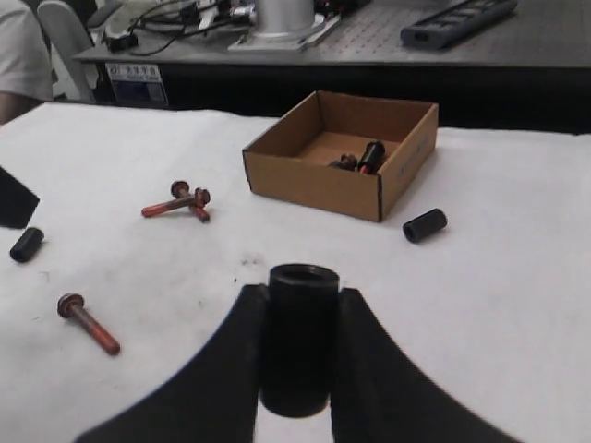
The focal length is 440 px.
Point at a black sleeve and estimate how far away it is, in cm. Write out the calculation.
Location: (301, 354)
Opposite edges: (290, 417), (306, 264)
Size in pixels = sqrt((306 - 290)^2 + (417 - 264)^2) = 154 px
True size ≈ 3.6 cm
Depth = focal length * true size / size in pixels = 440 * 3.6 / 154 = 10.3 cm
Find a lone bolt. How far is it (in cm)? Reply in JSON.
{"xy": [88, 323], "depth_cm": 33.7}
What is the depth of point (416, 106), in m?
0.483
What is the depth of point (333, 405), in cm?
9.8
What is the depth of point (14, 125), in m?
0.738
